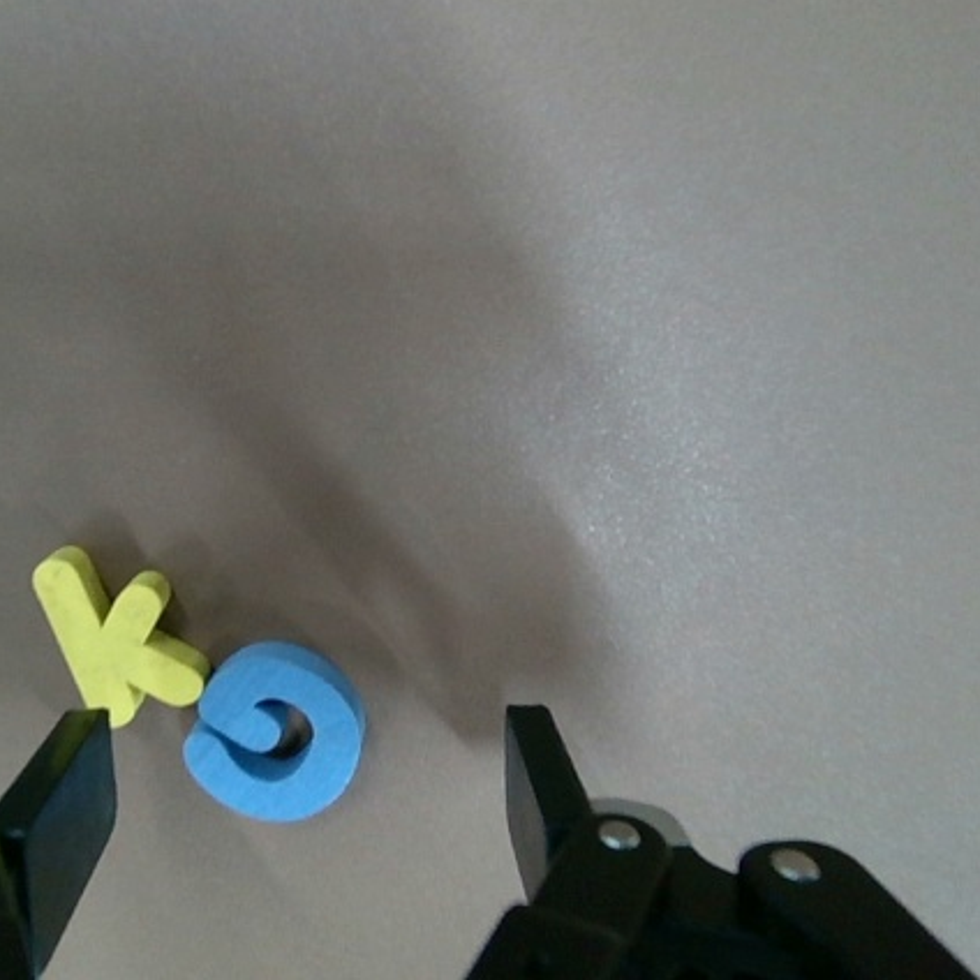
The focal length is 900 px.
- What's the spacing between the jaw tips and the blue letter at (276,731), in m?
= 0.010
